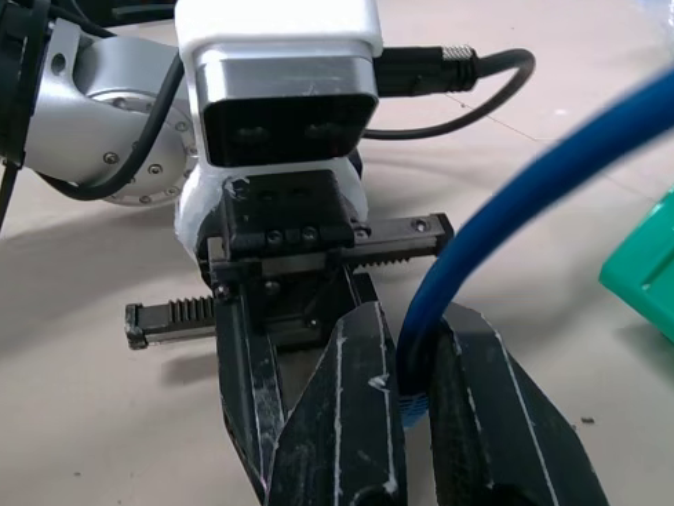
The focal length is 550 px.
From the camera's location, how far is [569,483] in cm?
5.8

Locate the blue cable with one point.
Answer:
(579,157)

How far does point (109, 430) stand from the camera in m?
0.16

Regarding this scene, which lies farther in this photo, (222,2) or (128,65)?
(128,65)

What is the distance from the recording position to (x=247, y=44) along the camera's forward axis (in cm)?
11.8

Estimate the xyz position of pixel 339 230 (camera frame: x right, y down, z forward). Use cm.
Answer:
(0.1, -0.6, 15.6)

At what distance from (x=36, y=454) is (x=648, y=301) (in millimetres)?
189

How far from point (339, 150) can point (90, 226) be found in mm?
154

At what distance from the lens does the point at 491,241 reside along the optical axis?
0.07 metres

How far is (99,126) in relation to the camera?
20.2cm

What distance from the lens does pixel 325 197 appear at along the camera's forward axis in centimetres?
16.1

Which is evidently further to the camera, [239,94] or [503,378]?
[239,94]

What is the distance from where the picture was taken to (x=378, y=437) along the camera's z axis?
6.2 cm

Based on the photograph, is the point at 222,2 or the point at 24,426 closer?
the point at 222,2

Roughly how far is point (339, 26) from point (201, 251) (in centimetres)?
8.3

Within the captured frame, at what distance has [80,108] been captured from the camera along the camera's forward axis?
0.20 meters

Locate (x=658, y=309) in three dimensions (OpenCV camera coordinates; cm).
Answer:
(9.8, 1.7, 16.2)
